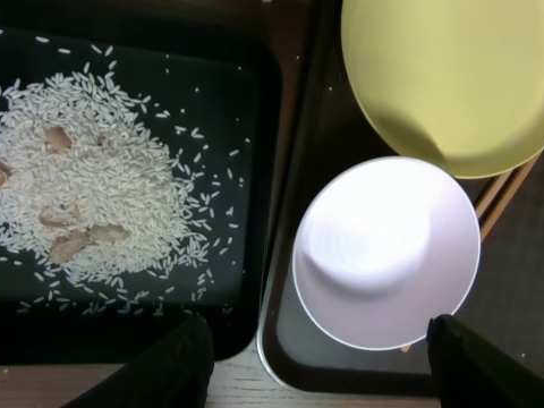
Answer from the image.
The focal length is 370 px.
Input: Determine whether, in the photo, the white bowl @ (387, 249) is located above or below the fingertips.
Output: In the photo, the white bowl @ (387, 249) is above the fingertips.
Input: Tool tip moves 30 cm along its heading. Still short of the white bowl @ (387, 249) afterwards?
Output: Nope
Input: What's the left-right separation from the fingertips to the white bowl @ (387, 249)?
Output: 5.0 cm right to line up with the white bowl @ (387, 249).
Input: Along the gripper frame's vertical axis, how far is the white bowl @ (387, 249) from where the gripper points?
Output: The up/down offset of the white bowl @ (387, 249) from the tool axis, in the gripper frame, is 7.4 cm down.
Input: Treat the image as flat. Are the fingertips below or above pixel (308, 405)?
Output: The fingertips appear above pixel (308, 405) in the image.
